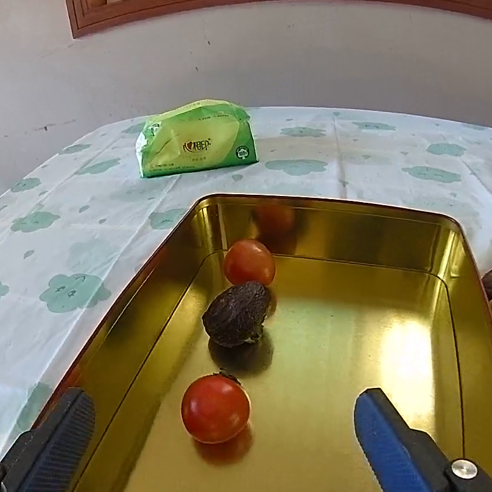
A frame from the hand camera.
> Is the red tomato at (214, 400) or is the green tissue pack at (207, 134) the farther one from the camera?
green tissue pack
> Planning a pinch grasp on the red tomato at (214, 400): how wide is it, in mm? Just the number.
30
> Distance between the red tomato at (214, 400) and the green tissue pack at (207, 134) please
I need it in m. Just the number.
0.324
